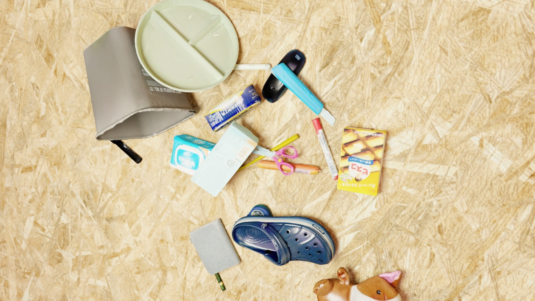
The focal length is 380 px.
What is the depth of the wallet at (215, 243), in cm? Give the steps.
Edges: (203, 225), (225, 269)
True size across the view ≈ 13.2 cm
Apparent size = √((225 - 203)² + (269 - 225)²) = 49 px
Distance from the camera = focal length · true size / apparent size = 380 · 13.2 / 49 = 102.4 cm
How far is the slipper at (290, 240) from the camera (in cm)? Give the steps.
Edges: (234, 240), (333, 242)
True size across the view ≈ 23.3 cm
Apparent size = √((333 - 234)² + (242 - 240)²) = 99 px
Distance from the camera = focal length · true size / apparent size = 380 · 23.3 / 99 = 89.4 cm
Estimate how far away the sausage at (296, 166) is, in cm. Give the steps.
Edges: (256, 164), (320, 170)
True size across the view ≈ 15.3 cm
Apparent size = √((320 - 256)² + (170 - 164)²) = 64 px
Distance from the camera = focal length · true size / apparent size = 380 · 15.3 / 64 = 90.8 cm
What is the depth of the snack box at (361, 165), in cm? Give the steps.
Edges: (364, 128), (356, 192)
True size across the view ≈ 14.0 cm
Apparent size = √((364 - 356)² + (192 - 128)²) = 64 px
Distance from the camera = focal length · true size / apparent size = 380 · 14.0 / 64 = 83.1 cm
